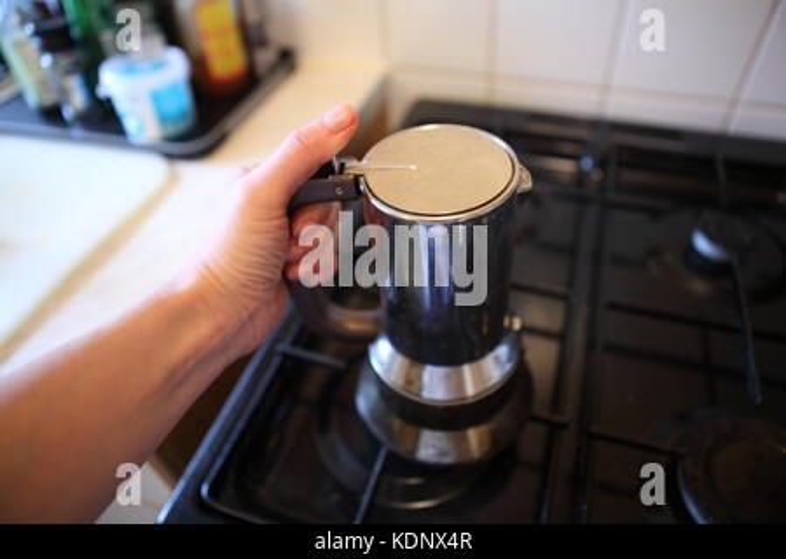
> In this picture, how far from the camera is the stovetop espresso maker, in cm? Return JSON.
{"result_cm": 38.5}
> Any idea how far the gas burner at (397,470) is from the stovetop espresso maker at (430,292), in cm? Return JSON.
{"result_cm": 14.4}
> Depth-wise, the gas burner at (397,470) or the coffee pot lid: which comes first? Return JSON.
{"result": "coffee pot lid"}
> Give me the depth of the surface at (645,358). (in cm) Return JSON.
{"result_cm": 50.6}
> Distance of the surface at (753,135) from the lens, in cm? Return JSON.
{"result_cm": 65.5}
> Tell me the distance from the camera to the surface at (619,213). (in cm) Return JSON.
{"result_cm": 61.7}
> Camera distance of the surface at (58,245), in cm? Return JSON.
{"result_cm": 57.2}
